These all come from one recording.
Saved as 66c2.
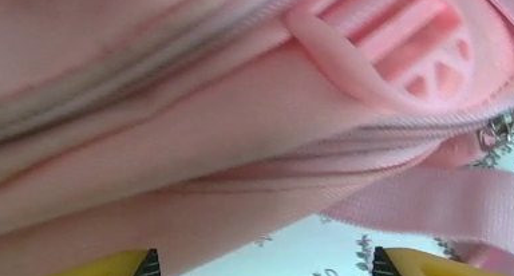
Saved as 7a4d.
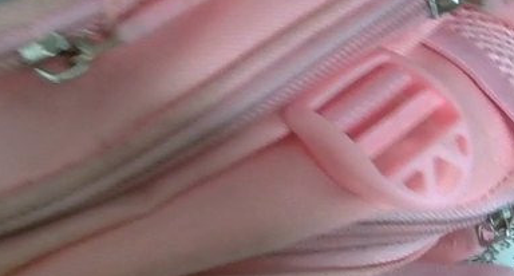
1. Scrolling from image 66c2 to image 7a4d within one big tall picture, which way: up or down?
Up.
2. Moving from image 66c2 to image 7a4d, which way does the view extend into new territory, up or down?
Up.
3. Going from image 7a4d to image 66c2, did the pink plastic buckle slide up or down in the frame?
Up.
